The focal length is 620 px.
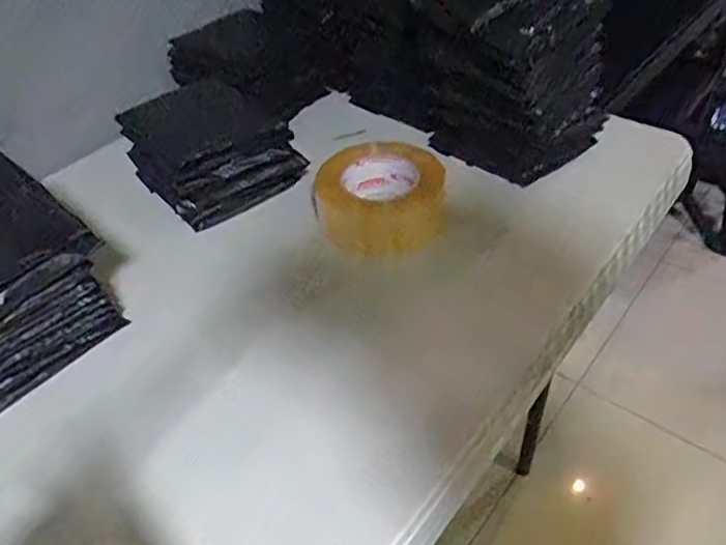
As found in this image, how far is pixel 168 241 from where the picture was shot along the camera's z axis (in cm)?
70.1

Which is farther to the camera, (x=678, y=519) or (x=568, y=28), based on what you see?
(x=678, y=519)

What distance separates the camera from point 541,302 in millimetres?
772

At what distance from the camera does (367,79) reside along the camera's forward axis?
80.4 cm

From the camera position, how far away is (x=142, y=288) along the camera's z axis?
2.283 feet

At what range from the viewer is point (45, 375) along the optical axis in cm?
52.9

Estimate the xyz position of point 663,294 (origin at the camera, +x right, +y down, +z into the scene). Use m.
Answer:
(0.725, 0.054, 1.507)

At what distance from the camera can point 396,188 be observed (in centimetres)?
67.4

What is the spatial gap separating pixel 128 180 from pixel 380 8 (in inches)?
13.45

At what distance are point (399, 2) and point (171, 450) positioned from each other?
0.545 m

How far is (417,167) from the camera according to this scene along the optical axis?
66.1cm

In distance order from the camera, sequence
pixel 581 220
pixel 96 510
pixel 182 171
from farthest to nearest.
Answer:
pixel 581 220
pixel 182 171
pixel 96 510

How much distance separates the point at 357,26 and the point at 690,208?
127.6 centimetres

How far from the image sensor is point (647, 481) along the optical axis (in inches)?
49.04

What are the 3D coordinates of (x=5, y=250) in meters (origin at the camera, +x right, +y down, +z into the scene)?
(-0.269, -0.017, 0.470)

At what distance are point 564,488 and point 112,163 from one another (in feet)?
3.405

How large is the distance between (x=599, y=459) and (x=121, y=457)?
0.970 m

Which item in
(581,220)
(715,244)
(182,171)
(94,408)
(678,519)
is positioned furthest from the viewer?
(715,244)

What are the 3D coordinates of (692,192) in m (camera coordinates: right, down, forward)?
(0.873, -0.213, 1.654)

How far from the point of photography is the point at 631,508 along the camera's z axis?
4.052 ft

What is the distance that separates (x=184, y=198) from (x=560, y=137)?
41.1 cm

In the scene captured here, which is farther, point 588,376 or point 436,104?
point 588,376
